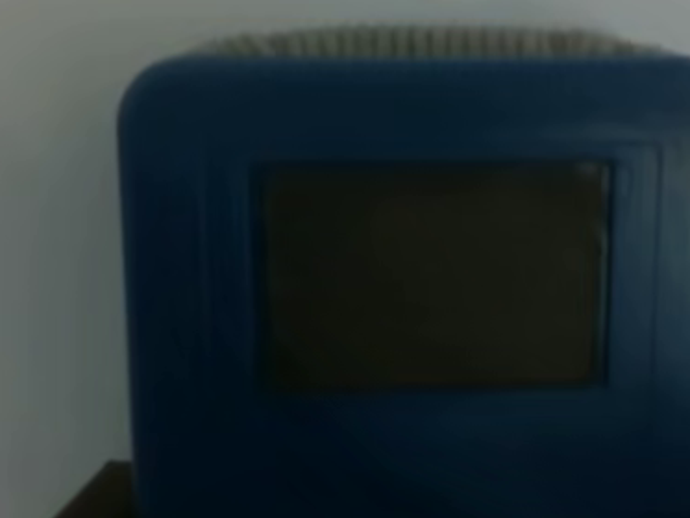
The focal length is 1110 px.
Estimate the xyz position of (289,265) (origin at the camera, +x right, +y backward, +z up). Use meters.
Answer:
(-0.005, -0.096, -0.001)

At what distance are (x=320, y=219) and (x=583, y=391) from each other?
28 millimetres

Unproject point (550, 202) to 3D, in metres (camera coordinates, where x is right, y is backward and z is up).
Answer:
(0.018, -0.095, 0.005)

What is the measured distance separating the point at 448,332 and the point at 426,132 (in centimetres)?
1.7

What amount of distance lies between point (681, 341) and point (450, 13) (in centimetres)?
4.4

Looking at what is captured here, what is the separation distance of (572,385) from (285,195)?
0.030m

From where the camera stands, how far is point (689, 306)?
0.096 meters

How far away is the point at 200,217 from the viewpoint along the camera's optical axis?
0.312 feet

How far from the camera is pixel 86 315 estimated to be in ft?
0.409

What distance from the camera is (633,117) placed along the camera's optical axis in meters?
0.095

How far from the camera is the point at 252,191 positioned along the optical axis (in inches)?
3.74

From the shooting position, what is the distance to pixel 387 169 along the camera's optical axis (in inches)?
3.73

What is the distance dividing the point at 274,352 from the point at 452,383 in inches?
0.62

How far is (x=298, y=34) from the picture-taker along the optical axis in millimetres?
118

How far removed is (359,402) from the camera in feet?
0.318

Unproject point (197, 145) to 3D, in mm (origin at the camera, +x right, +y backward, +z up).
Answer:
(-12, -95, 10)

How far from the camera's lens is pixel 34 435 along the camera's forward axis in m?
0.127
